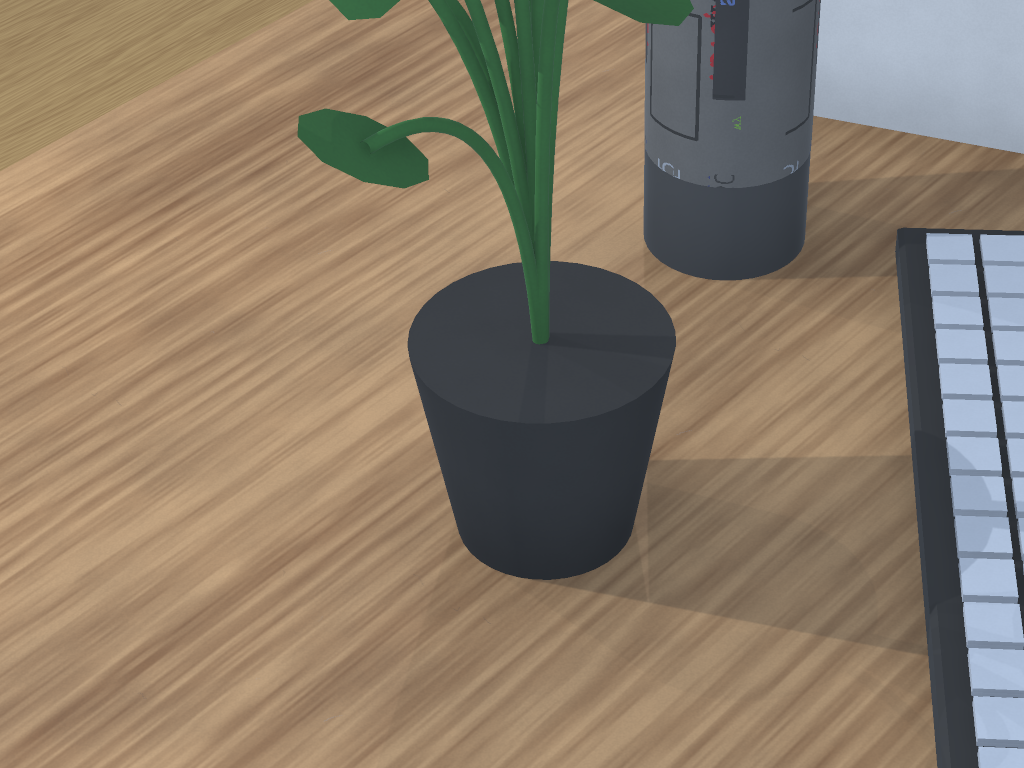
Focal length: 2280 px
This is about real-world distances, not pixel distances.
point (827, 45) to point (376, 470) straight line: 273 mm
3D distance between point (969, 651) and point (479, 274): 188 mm
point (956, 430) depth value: 729 mm
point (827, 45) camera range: 891 mm
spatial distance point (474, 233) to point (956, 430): 212 mm
